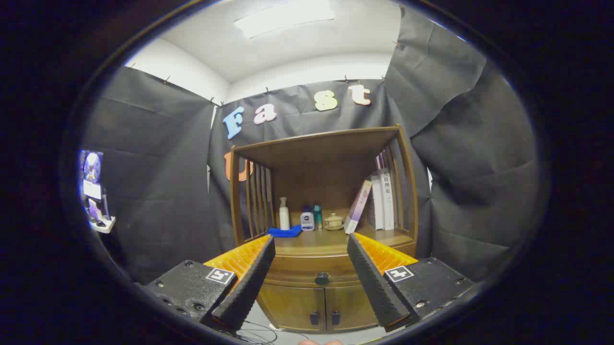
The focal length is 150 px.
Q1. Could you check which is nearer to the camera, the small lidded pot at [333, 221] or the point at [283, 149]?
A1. point at [283, 149]

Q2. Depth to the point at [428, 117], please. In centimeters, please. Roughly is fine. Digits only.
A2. 71

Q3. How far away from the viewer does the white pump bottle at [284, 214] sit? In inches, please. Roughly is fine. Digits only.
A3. 28

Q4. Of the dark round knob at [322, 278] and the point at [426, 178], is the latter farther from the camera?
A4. yes

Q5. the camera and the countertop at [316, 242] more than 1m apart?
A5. no

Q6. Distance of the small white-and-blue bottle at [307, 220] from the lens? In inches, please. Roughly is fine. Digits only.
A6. 27

